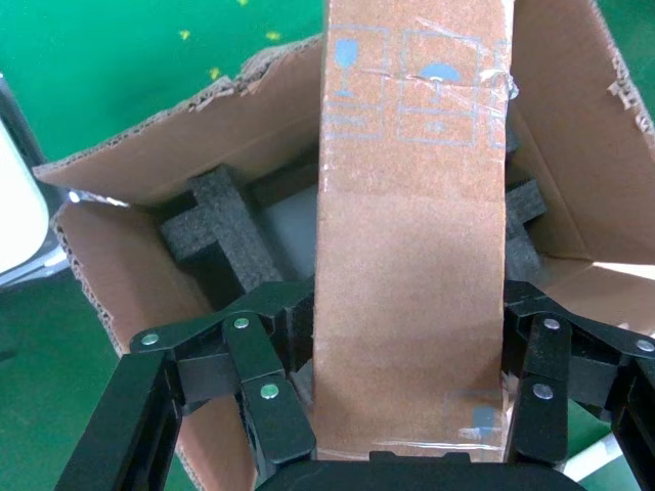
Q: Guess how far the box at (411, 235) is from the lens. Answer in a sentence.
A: The camera is separated from the box at (411, 235) by 11.8 centimeters.
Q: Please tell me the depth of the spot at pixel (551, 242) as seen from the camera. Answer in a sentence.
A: The spot at pixel (551, 242) has a depth from the camera of 51.8 centimeters.
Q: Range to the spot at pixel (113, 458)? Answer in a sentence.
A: From the viewpoint of this photo, the spot at pixel (113, 458) is 7.7 centimeters away.
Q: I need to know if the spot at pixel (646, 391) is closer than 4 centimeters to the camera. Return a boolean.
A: False
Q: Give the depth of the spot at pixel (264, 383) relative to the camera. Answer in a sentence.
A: Relative to the camera, the spot at pixel (264, 383) sits at a depth of 9.2 centimeters.
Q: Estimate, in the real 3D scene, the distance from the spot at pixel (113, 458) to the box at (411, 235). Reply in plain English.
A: Straight-line distance, the spot at pixel (113, 458) to the box at (411, 235): 8.1 centimeters.
